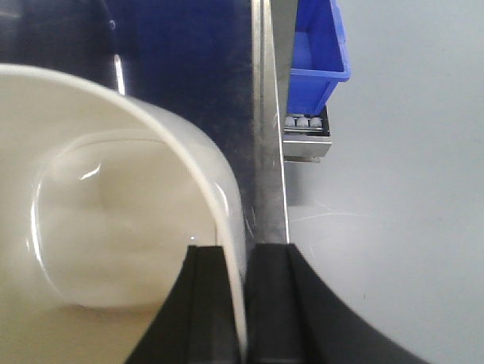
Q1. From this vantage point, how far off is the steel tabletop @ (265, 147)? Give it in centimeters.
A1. Roughly 30.7 centimeters.

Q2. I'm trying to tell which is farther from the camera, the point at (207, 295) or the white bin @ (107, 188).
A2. It would be the white bin @ (107, 188).

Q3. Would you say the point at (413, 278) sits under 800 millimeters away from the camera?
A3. No.

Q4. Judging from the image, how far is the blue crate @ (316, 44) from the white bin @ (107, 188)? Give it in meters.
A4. That's roughly 1.068 meters.

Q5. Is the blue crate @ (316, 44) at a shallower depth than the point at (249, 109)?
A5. No.

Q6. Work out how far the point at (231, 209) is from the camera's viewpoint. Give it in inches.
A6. The point at (231, 209) sits about 4.8 inches away.

